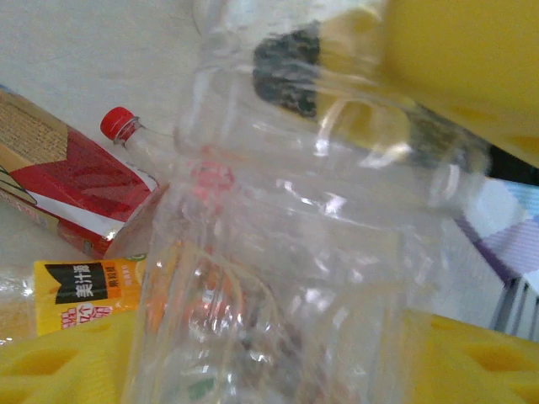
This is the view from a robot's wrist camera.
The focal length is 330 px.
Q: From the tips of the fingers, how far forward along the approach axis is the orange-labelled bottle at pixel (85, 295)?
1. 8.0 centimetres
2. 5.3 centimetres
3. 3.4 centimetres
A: 1.
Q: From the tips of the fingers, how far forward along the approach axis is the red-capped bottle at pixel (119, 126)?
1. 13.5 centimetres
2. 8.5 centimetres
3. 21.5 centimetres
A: 3.
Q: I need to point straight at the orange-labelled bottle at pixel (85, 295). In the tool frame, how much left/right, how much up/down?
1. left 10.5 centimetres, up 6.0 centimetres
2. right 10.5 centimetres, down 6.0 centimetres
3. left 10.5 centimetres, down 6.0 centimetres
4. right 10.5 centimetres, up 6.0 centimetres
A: 3.
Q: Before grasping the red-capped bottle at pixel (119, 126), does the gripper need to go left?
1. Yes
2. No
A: 1.
